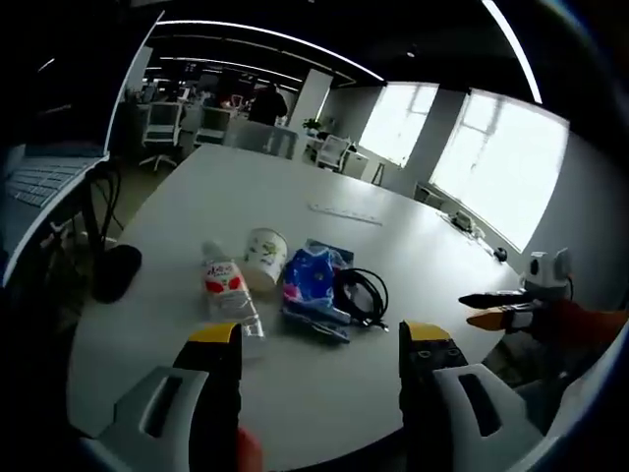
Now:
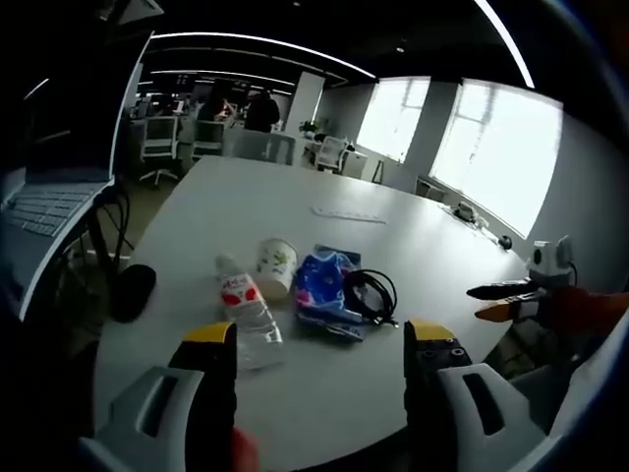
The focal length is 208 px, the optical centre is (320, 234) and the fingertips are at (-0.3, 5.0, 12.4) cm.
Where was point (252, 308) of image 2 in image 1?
[234, 298]
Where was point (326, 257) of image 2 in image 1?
[318, 252]
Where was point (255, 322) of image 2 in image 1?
[236, 313]
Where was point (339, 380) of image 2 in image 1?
[323, 381]
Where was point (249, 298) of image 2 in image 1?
[232, 287]
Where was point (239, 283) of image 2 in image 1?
[224, 271]
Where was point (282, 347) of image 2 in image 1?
[264, 342]
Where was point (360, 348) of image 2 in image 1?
[347, 349]
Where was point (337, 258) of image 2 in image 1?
[329, 254]
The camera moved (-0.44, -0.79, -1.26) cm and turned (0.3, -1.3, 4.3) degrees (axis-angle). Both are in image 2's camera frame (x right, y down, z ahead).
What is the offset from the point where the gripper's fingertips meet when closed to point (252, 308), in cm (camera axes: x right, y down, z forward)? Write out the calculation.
Match in image 1: (234, 298)
Lens distortion: small
With the camera's turn undone = (234, 298) rotated by (-0.3, 1.3, -4.3) degrees = (244, 305)
Disparity in x = 244 - 252 = -8 px, too small to triangulate
Depth by eye ≈ 21.7 cm
Right of the camera ≈ -7.8 cm
Down from the camera ≈ 8.4 cm
Offset = (right, down, depth) - fingertips = (-7.8, 8.4, 21.7) - (-0.3, 5.0, 12.4) = (-7.5, 3.4, 9.3) cm
Between the fingers? no
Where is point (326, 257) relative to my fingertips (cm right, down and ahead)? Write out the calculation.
Match in image 1: (318, 252)
Lens distortion: small
With the camera's turn undone = (318, 252) rotated by (-0.3, 1.3, -4.3) degrees = (324, 253)
Disparity in y = 253 - 257 = -4 px, too small to triangulate
Depth by eye ≈ 38.1 cm
Right of the camera = (x - centre x) × depth / focal length = (326 - 320) × 38.1 / 208 = 1.1 cm
Down from the camera = (y - centre y) × depth / focal length = (257 - 234) × 38.1 / 208 = 4.2 cm
Offset = (right, down, depth) - fingertips = (1.1, 4.2, 38.1) - (-0.3, 5.0, 12.4) = (1.4, -0.8, 25.7) cm
Between the fingers? no
